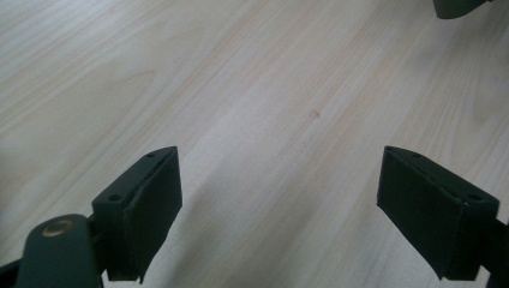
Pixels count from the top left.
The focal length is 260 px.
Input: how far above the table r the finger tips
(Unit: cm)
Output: About 2.2 centimetres
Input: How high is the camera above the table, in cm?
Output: About 12.8 centimetres
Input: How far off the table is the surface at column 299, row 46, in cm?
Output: About 0.0 centimetres
